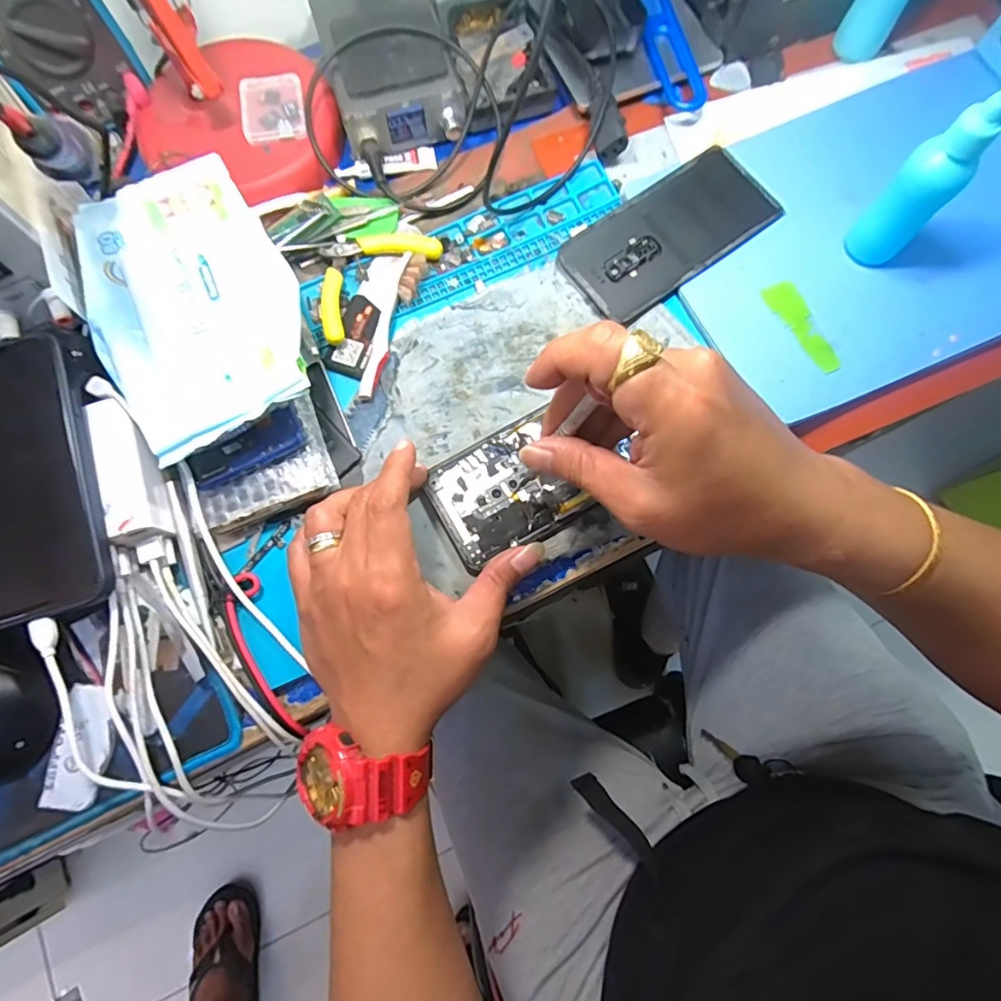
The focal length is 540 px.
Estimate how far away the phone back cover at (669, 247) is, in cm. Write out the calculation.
Edge pixels: (583, 294), (750, 175)
Actual size across the line of sight ≈ 14.3 cm
Apparent size = √((750 - 583)² + (294 - 175)²) = 205 px
Depth = focal length × actual size / apparent size = 540 × 14.3 / 205 = 37.7 cm
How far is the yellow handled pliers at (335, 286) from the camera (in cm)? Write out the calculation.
Edge pixels: (323, 335), (437, 238)
Actual size across the line of sight ≈ 10.3 cm
Apparent size = √((437 - 323)² + (335 - 238)²) = 150 px
Depth = focal length × actual size / apparent size = 540 × 10.3 / 150 = 37.1 cm
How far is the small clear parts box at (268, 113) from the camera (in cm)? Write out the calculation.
Edge pixels: (268, 76), (276, 142)
Actual size across the line of sight ≈ 4.8 cm
Apparent size = √((276 - 268)² + (142 - 76)²) = 66 px
Depth = focal length × actual size / apparent size = 540 × 4.8 / 66 = 39.3 cm
